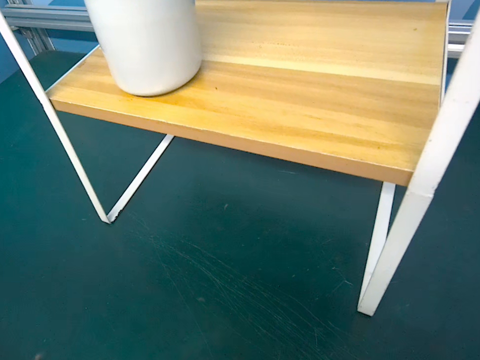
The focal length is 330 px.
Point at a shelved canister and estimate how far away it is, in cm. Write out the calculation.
Position in the image: (142, 22)
Edge pixels: (89, 19), (195, 1)
Apparent size = √((195 - 89)² + (19 - 1)²) = 108 px
Physical size ≈ 7.5 cm
Distance = focal length × physical size / apparent size = 330 × 7.5 / 108 = 22.9 cm
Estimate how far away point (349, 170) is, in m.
0.204
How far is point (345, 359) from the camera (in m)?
0.277
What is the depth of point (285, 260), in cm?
34.3
